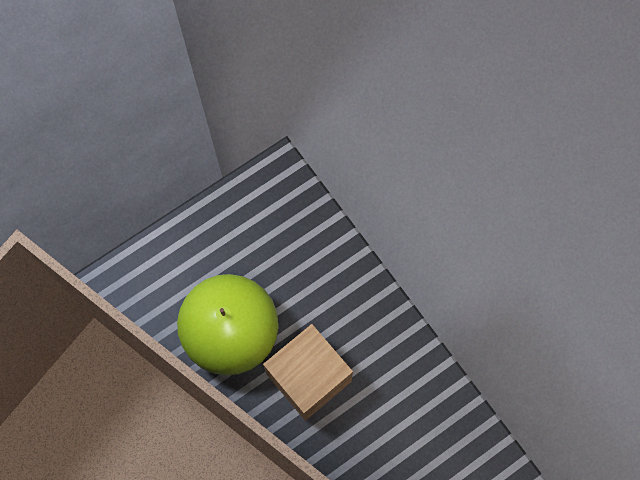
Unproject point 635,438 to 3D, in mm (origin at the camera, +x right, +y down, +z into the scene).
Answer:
(397, 250, 1251)

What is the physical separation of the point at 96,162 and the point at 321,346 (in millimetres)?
448

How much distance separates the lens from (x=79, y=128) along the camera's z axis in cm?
89.1

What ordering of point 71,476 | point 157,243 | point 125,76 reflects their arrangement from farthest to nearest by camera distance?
point 125,76 → point 157,243 → point 71,476

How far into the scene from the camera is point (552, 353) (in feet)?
4.213

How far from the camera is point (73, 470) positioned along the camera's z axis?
0.614m

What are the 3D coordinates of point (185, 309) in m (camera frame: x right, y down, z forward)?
(-0.081, 0.042, 0.598)

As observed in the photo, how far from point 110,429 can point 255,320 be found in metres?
0.120

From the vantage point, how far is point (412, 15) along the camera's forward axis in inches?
56.33

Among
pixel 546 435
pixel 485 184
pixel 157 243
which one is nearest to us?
pixel 157 243

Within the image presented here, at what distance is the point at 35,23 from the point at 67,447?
31.0 centimetres

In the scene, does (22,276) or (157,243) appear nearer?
(22,276)

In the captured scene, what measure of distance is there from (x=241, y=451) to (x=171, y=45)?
402 mm

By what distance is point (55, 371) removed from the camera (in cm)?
63.2

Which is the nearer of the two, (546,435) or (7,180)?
(7,180)

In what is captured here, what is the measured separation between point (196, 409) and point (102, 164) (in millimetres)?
419

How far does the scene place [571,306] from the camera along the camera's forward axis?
1302 millimetres

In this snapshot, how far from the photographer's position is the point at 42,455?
61.6 cm

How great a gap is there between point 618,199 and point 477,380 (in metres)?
0.318

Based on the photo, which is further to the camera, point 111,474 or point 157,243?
point 157,243

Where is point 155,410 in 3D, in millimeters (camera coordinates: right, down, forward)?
(-103, 107, 624)

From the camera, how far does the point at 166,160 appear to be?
41.76 inches

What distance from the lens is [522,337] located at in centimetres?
129.1
